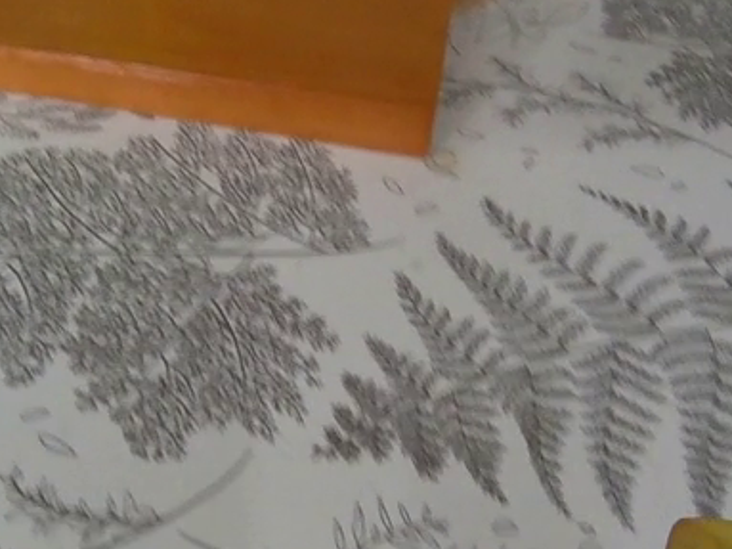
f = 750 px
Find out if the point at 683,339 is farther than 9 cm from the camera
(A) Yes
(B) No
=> A
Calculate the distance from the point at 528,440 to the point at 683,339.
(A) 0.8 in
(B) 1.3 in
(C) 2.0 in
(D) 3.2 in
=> C
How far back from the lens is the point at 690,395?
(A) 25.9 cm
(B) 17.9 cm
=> B
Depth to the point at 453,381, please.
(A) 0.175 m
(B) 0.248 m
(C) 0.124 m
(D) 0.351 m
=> A
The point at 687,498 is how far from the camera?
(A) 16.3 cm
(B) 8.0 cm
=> A
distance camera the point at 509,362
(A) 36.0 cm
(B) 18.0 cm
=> B
